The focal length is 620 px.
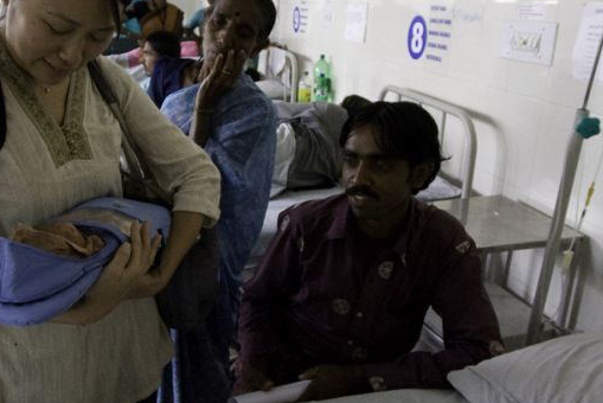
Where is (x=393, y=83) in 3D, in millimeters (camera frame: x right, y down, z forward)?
(526, -687, 3660)

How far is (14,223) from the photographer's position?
1.08 metres

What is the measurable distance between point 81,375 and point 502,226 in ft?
5.45

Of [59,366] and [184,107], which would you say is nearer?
[59,366]

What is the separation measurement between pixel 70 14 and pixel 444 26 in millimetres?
2418

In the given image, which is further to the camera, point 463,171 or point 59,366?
point 463,171

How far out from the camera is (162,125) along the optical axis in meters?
1.35

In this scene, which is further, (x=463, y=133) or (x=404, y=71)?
(x=404, y=71)

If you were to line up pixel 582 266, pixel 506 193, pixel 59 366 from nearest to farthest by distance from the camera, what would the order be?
1. pixel 59 366
2. pixel 582 266
3. pixel 506 193

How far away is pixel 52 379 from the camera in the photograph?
124 centimetres

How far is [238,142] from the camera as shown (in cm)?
185

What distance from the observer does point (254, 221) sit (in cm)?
194

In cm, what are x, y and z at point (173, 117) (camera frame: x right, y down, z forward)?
(-44, -28, 208)

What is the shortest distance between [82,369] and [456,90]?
2.33 meters

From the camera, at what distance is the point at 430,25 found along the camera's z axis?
10.6 feet

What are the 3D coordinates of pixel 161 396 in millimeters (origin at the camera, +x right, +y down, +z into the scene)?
(-411, 565, 1802)

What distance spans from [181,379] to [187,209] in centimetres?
63

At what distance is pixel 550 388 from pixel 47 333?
1.14 metres

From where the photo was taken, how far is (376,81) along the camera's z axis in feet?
12.9

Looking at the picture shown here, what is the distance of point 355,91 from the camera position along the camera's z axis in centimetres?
426

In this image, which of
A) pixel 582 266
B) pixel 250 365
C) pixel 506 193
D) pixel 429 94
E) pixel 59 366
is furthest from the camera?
pixel 429 94

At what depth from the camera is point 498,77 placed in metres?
2.74

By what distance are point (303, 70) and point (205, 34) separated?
3.28 metres
